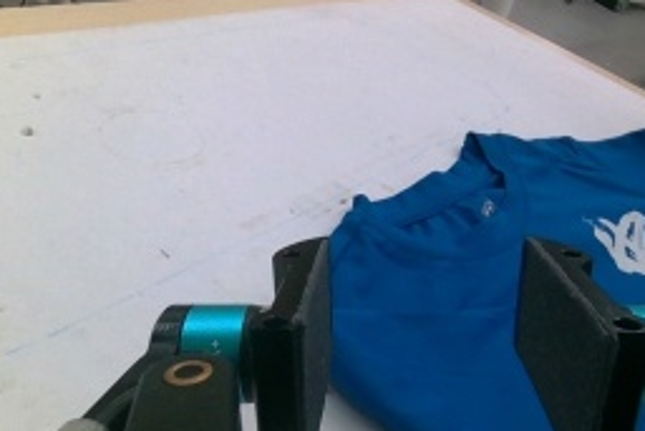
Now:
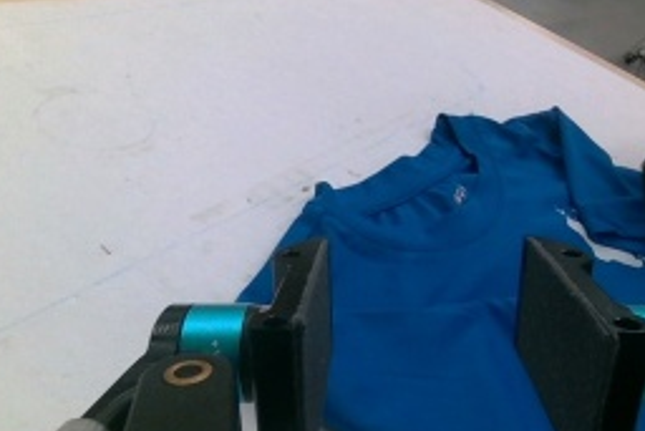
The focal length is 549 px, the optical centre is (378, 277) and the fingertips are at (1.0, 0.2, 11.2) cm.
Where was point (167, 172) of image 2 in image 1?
[217, 185]
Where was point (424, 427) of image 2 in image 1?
[456, 418]
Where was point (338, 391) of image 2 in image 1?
[375, 383]
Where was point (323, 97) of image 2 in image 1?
[358, 116]
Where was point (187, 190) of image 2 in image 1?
[236, 201]
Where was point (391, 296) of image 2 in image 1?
[423, 300]
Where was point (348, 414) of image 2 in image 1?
[387, 403]
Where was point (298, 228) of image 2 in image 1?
[338, 236]
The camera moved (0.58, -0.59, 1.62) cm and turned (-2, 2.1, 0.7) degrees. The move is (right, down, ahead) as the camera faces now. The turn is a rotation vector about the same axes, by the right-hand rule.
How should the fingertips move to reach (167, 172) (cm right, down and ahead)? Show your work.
Same point in image 1: (217, 185)
Lens distortion: small
Corrected for the turn = (217, 185) rotated by (2, -2.1, -0.7) degrees = (193, 166)
Shift in x = 193 - 167 = 26 px
Pixels from centre = 193 - 378 = -185 px
Depth = (focal length · move right - pixels from centre · move ahead) / shift = (549 · 0.58 - (-185) · 1.62) / 26 = (318.42 - (-299.7)) / 26 = 618.12 / 26 = 23.8 cm
Right of the camera = (x - centre x) · depth / focal length = (167 - 378) · 23.8 / 549 = -9.1 cm
Down from the camera = (y - centre y) · depth / focal length = (172 - 277) · 23.8 / 549 = -4.6 cm
From the fingertips = (right, down, depth) - fingertips = (-9.1, -4.6, 23.8) - (1.0, 0.2, 11.2) = (-10.1, -4.8, 12.6) cm
If I closed now, would that point be between the fingertips? no
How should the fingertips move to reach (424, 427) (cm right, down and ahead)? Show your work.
Same point in image 1: (456, 418)
Lens distortion: small
Corrected for the turn = (456, 418) rotated by (2, -2.1, -0.7) degrees = (437, 396)
Shift in y = 396 - 427 = -31 px
Pixels from centre = 396 - 277 = 119 px
Depth = (focal length · move down - pixels from centre · move ahead) / shift = (549 · (-0.59) - 119 · 1.62) / (-31) = (-323.91 - 192.78) / (-31) = -516.69 / (-31) = 16.7 cm
Right of the camera = (x - centre x) · depth / focal length = (424 - 378) · 16.7 / 549 = 1.4 cm
Down from the camera = (y - centre y) · depth / focal length = (427 - 277) · 16.7 / 549 = 4.6 cm
From the fingertips = (right, down, depth) - fingertips = (1.4, 4.6, 16.7) - (1.0, 0.2, 11.2) = (0.4, 4.4, 5.5) cm
If I closed now, would that point be between the fingertips? no
